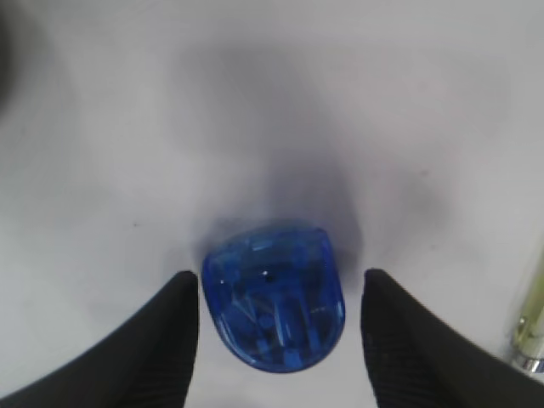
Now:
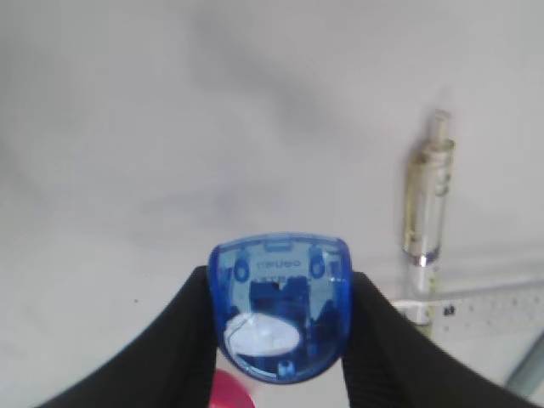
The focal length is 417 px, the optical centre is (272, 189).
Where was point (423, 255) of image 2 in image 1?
[538, 359]
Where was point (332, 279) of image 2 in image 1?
moved
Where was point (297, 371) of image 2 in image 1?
moved
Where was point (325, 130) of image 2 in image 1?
[475, 171]
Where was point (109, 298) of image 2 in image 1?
[131, 312]
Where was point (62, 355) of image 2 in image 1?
[48, 368]
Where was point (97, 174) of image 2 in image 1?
[174, 152]
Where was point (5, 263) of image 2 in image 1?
[17, 236]
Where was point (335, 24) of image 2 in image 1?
[539, 40]
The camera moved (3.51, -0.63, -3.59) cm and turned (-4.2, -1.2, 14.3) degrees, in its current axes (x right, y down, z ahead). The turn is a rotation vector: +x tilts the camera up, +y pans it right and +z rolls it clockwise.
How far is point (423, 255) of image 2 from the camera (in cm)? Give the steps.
Match in image 1: (538, 359)
Lens distortion: small
With the camera's turn undone = (538, 359) rotated by (4.2, 1.2, -14.3) degrees = (575, 256)
Disparity in x = 575 − 423 = 152 px
Pixels from centre = 575 − 272 = 303 px
Depth = (focal length × move right − pixels from centre × move ahead) / disparity = (417 × 3.51 − 303 × (-3.59)) / 152 = (1463.67 − (-1087.77)) / 152 = 2551.44 / 152 = 16.8 cm
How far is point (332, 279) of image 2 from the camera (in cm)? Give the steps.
Match in image 1: it moved, so can't triangulate
Estimated depth ≈ 10.0 cm
